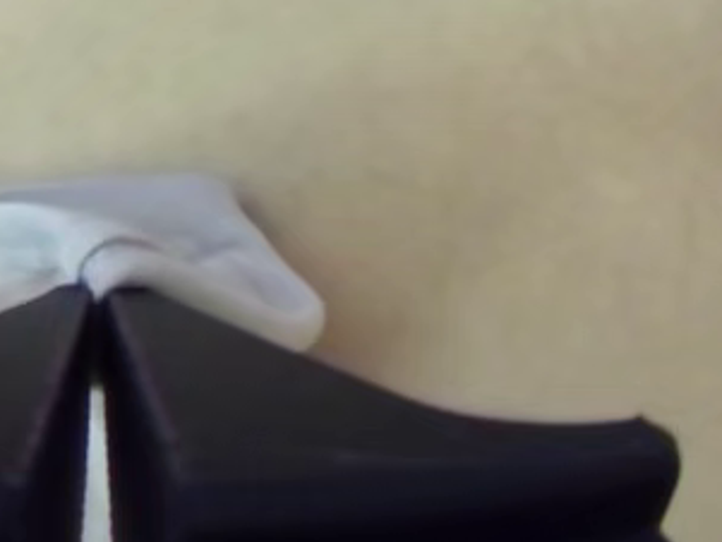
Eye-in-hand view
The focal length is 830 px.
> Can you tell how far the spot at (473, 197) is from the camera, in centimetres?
20.4 cm.
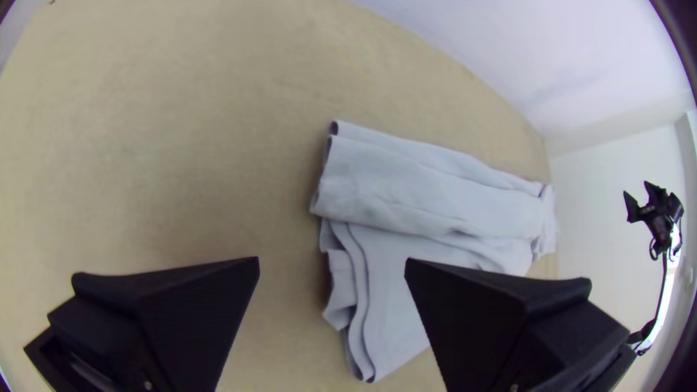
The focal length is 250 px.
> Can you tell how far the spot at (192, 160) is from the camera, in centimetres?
12.3 cm.
